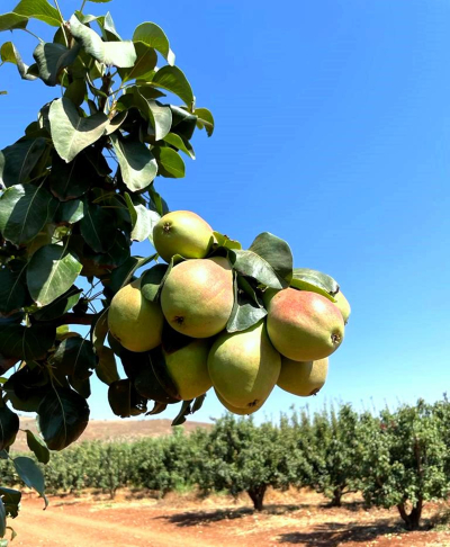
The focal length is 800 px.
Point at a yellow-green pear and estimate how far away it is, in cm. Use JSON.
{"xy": [244, 367], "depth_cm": 71.3}
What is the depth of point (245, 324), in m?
0.731
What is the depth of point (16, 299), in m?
0.916
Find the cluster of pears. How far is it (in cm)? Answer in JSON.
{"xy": [207, 321], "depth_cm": 72.9}
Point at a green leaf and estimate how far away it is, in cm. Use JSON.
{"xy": [104, 47], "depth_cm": 91.4}
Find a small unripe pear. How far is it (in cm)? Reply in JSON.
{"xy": [135, 319], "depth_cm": 75.8}
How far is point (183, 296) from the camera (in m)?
0.723
